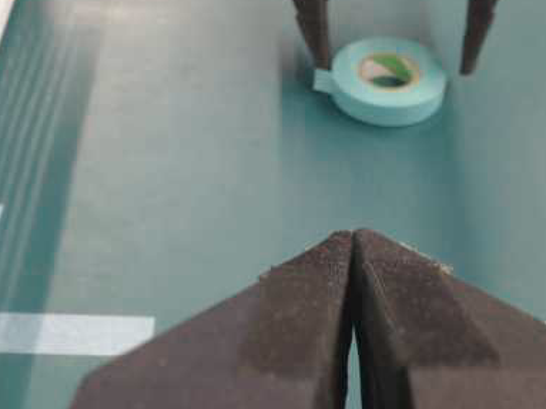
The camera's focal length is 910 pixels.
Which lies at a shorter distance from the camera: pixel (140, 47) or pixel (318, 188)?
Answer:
Pixel (318, 188).
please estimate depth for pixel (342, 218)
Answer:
14.7 inches.
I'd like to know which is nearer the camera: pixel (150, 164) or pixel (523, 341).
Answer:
Pixel (523, 341).
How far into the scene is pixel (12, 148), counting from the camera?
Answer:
15.8 inches.
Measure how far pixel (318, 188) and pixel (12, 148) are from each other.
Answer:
5.3 inches.
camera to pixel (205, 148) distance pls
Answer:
15.9 inches.
